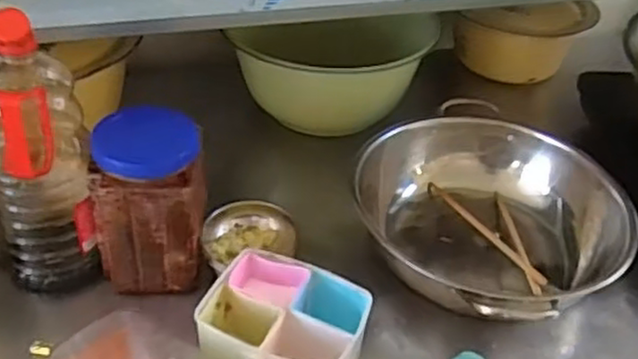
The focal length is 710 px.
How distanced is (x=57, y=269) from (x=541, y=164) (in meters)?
0.559

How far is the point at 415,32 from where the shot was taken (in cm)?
93.5

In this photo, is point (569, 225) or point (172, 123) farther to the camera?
point (569, 225)

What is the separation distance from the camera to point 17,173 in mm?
670

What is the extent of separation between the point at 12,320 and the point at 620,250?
68.5 centimetres

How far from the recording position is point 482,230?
0.790 m

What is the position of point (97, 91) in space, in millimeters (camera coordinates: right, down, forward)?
(-285, -113, 906)

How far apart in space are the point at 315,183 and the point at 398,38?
0.765 ft

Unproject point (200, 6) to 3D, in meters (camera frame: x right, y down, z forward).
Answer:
(-0.123, -0.180, 0.734)

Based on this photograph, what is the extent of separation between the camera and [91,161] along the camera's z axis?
693 millimetres

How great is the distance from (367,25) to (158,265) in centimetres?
42.0

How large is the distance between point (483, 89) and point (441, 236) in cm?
39.2

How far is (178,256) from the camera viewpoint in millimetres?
755

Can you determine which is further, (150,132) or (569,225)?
(569,225)

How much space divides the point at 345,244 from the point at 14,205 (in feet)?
1.298

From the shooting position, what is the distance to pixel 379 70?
96.3 centimetres

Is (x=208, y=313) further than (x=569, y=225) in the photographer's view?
No

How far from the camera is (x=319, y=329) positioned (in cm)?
65.4

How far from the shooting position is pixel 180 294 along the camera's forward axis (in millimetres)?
781

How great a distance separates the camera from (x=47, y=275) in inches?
29.73

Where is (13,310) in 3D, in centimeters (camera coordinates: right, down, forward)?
(-34.7, 14.8, 80.7)
